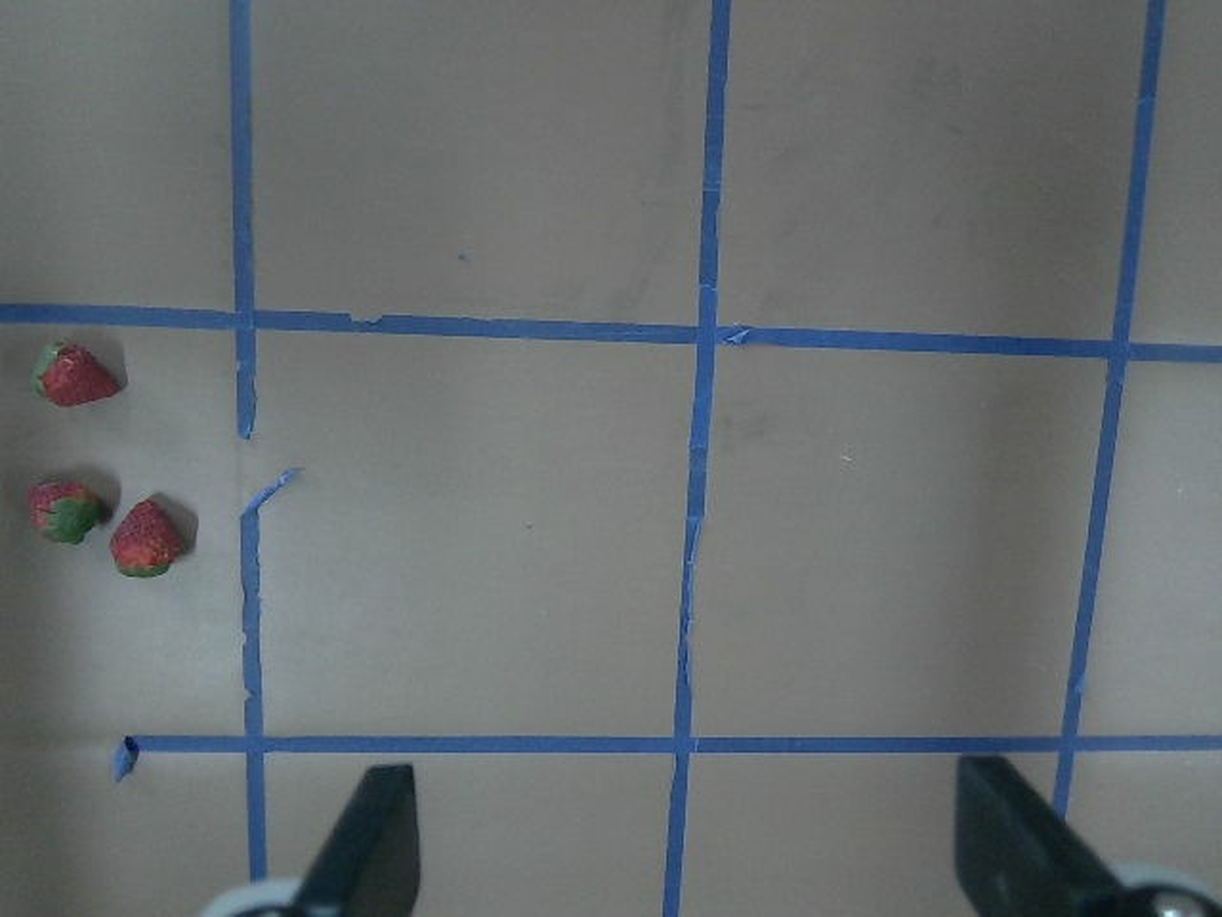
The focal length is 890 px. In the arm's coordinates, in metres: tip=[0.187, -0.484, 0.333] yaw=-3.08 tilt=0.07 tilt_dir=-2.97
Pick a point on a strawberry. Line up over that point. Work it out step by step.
Strawberry: pixel (69, 377)
Spot straight below the gripper: (597, 509)
Offset right in the picture ≈ -0.259 m
Offset up in the picture ≈ 0.079 m
Picture right, in the arm's axes = (cos(yaw), sin(yaw)) = (cos(-3.08), sin(-3.08)) = (-0.998, -0.062)
Picture up, in the arm's axes = (-sin(yaw), cos(yaw)) = (0.062, -0.998)
Move = offset right × picture right + offset up × picture up = -0.259 × (-0.998, -0.062) + 0.079 × (0.062, -0.998) = (0.263, -0.063) m
New position = tip + move = (0.187, -0.484) + (0.263, -0.063) = (0.450, -0.547) m
Length of the move = √(0.263² + (-0.063)²) = 0.270 m
Already lined up (within 0.02 m)? 0.270 ≥ 0.02, so no
